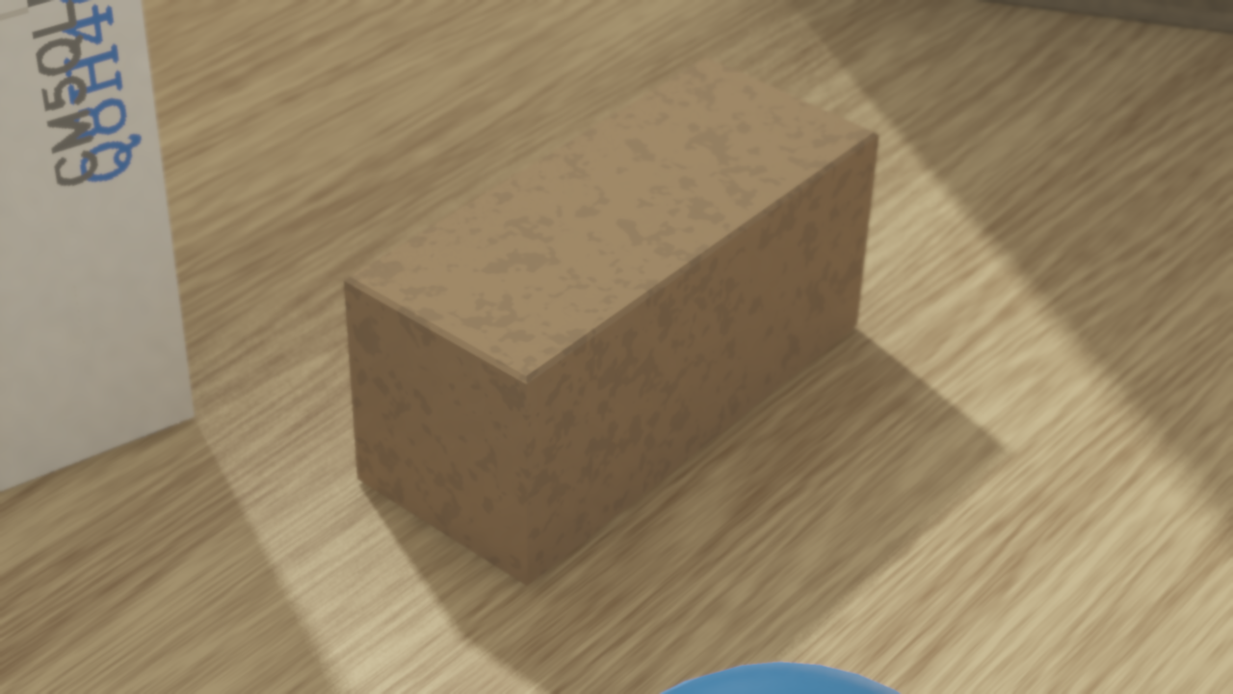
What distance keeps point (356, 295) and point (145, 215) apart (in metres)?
0.04

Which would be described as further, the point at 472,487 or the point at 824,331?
the point at 824,331

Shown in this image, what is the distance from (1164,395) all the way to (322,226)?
6.96 inches

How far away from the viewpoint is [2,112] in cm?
34.9

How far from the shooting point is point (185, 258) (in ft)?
1.47

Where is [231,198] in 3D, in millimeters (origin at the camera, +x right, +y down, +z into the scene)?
(-83, -32, 466)

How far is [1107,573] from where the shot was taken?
1.252 feet

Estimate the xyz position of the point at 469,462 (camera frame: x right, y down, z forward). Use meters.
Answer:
(-0.025, 0.020, 0.368)

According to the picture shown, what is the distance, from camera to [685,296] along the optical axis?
1.230ft

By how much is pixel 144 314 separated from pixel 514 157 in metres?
0.12

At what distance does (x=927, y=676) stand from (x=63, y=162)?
0.17 m

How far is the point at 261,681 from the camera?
1.170 feet

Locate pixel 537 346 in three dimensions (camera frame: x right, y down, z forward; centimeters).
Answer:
(-1.3, 0.0, 35.3)

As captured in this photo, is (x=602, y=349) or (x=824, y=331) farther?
(x=824, y=331)

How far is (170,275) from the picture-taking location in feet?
1.27

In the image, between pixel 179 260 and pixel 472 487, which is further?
pixel 179 260

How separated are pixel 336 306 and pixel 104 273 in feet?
0.22

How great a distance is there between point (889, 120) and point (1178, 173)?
0.215ft

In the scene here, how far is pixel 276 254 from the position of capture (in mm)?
450

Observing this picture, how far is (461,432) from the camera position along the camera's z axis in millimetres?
365

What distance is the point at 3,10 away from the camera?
0.34 meters
